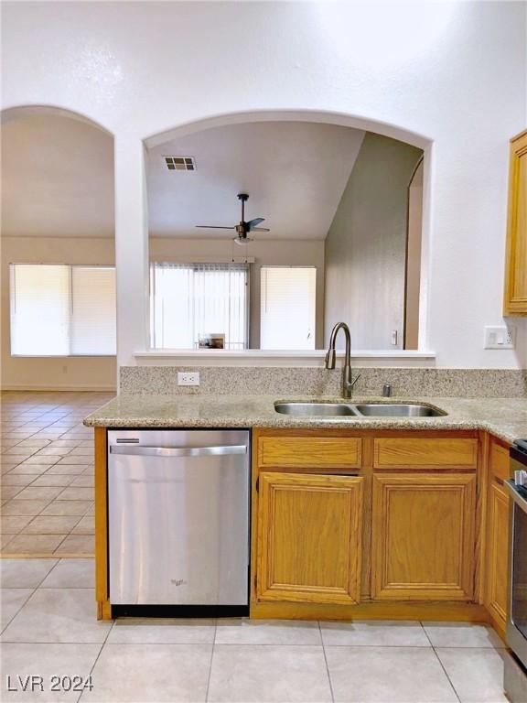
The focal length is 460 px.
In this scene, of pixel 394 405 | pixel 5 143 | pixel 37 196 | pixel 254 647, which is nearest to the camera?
pixel 254 647

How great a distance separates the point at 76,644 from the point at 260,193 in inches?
214

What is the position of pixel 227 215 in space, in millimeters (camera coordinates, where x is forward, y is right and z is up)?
(6891, -540, 2029)

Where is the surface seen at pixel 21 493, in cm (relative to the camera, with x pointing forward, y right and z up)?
(335, -176, -103)

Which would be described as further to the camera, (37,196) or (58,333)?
(58,333)

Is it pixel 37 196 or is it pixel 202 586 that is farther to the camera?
pixel 37 196

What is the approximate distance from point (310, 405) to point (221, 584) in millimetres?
913

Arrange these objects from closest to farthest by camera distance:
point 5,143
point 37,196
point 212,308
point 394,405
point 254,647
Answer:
1. point 254,647
2. point 394,405
3. point 5,143
4. point 37,196
5. point 212,308

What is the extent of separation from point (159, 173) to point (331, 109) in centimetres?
352

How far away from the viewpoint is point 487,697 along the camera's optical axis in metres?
1.60

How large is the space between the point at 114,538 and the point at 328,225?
249 inches

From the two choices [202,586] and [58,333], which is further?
[58,333]

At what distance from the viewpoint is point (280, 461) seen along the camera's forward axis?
1924mm

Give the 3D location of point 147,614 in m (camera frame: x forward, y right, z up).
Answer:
(2.00, -0.50, -1.14)

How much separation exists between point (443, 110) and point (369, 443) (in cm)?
176

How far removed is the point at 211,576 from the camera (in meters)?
1.95

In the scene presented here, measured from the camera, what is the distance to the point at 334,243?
6.89m

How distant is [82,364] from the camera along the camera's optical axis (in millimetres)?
8133

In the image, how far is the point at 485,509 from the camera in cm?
192

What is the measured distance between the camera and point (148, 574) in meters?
1.94

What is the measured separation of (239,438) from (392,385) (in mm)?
971

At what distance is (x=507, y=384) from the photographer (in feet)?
8.00

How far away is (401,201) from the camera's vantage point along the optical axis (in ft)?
11.1
